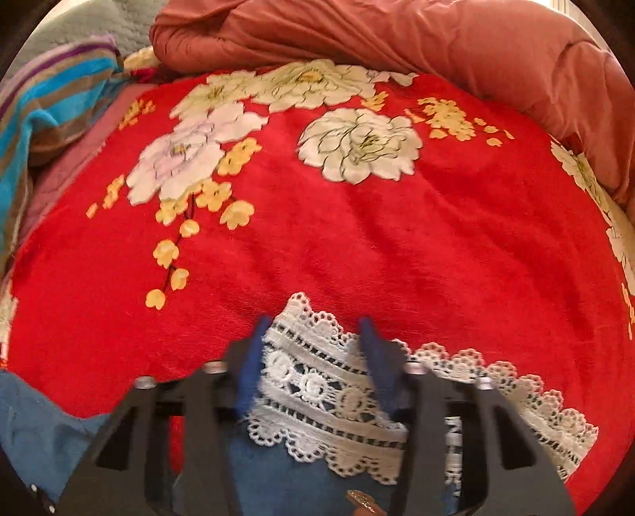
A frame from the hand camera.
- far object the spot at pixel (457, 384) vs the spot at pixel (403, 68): spot at pixel (403, 68)
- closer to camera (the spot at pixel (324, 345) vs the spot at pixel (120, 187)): spot at pixel (324, 345)
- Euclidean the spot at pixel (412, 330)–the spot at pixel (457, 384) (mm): 46
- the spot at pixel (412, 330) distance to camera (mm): 113
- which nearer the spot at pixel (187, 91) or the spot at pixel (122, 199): spot at pixel (122, 199)
